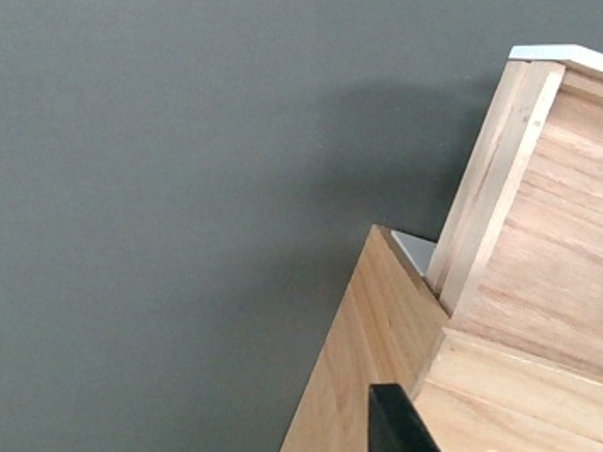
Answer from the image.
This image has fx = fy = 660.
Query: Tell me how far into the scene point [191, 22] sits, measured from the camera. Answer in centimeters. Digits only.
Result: 52.5
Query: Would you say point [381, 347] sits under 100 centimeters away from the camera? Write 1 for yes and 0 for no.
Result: 1
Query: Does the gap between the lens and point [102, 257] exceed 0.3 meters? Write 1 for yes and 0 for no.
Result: 1
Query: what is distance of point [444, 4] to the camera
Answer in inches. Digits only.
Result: 21.2
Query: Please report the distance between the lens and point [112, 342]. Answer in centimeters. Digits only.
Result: 61.0
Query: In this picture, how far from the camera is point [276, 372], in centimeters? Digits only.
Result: 63.4
